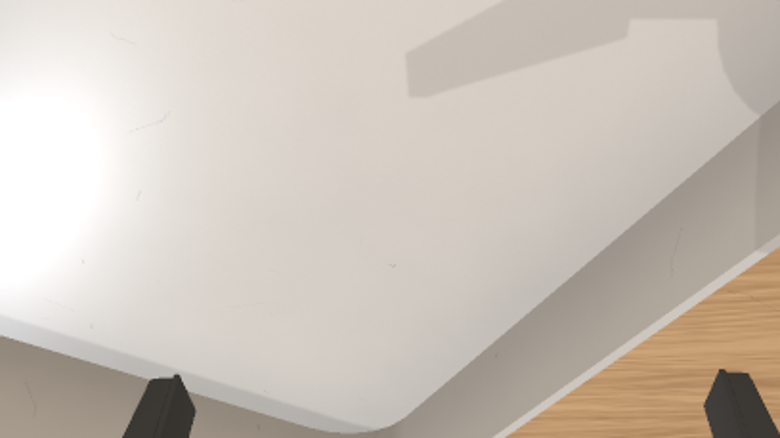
jaw tips to the tray at x=362, y=161 forward along the approach axis:
7.5 centimetres
the tray at x=362, y=161 lateral offset from the gripper axis:
2.2 centimetres to the left
